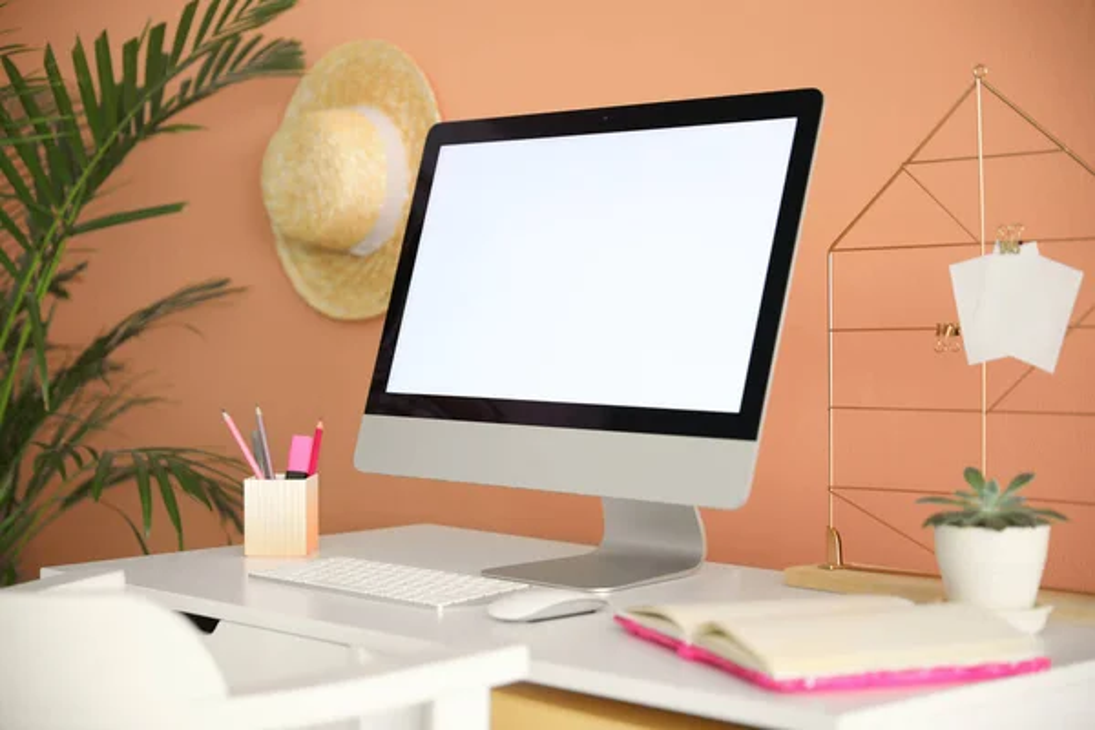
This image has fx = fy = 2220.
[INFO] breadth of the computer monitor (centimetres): 49
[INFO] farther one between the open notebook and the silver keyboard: silver keyboard
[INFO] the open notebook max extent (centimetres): 32
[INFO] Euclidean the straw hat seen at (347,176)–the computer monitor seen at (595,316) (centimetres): 79
